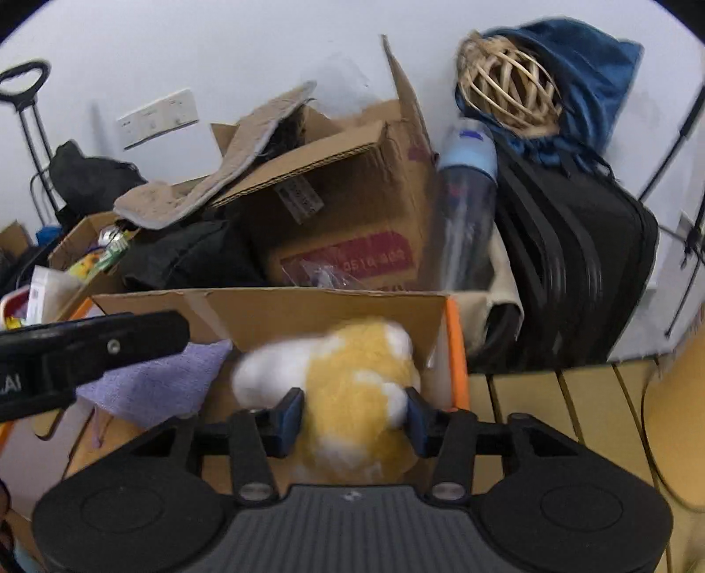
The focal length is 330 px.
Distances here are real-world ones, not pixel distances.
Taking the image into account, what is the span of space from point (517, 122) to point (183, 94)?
696 millimetres

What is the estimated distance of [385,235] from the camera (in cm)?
33.5

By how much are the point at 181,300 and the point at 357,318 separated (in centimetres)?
13.8

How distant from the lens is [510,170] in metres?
0.300

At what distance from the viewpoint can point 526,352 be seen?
0.230 meters

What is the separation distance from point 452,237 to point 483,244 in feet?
0.101

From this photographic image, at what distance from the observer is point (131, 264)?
0.271 m

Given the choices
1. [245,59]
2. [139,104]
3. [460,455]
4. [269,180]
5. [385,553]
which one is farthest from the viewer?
[139,104]

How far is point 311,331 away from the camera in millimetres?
223

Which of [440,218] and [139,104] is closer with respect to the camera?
[440,218]

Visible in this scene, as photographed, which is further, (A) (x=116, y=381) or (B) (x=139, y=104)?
(B) (x=139, y=104)

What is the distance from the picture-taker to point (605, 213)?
0.315m

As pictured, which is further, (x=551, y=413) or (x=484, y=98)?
(x=484, y=98)

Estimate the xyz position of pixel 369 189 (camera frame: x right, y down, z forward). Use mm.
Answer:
(16, -133, 322)

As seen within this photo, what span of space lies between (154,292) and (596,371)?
0.361m

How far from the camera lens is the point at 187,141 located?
2.063 ft

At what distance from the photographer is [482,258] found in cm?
29.0

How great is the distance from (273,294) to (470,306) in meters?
0.152

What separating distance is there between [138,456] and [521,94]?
0.614 m

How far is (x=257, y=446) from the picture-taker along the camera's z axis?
2.92 inches

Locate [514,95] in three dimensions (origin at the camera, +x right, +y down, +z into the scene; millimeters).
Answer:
(265, -367, 399)

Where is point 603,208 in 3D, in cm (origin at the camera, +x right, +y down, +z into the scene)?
(32.6, -14.3, 31.9)

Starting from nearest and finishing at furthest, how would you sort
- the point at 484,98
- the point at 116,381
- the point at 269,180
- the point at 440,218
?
the point at 116,381, the point at 269,180, the point at 440,218, the point at 484,98
